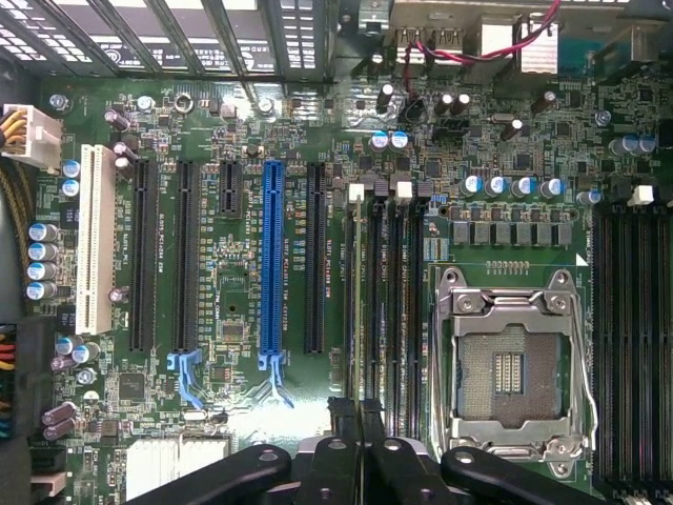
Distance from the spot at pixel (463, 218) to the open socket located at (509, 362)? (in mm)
74 millimeters
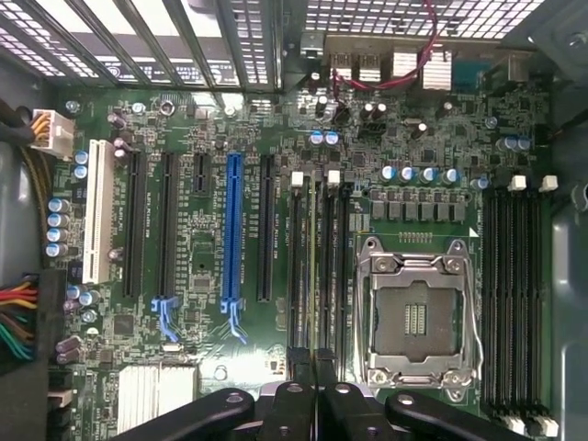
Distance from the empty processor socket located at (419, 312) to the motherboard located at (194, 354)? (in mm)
143 millimeters
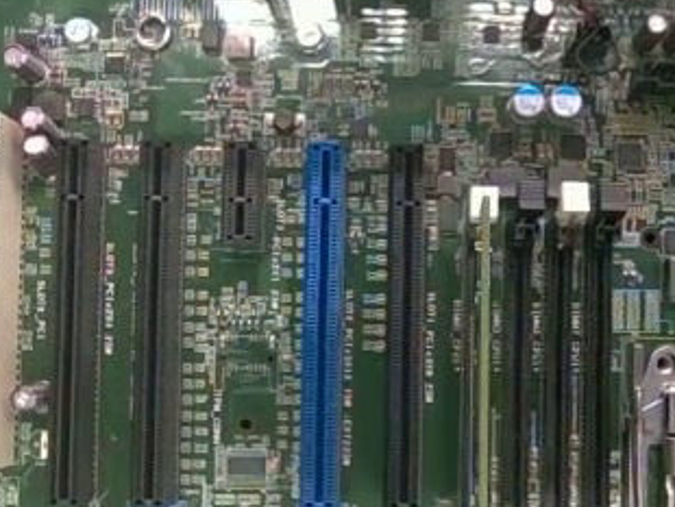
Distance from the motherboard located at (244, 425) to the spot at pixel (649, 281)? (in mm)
109 millimeters
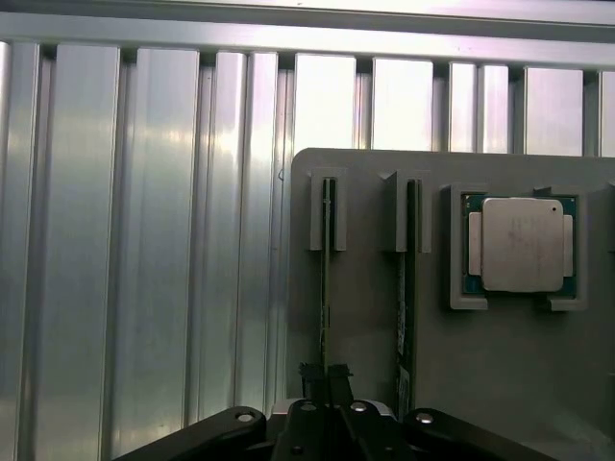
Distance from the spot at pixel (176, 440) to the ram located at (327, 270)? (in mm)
90 millimeters
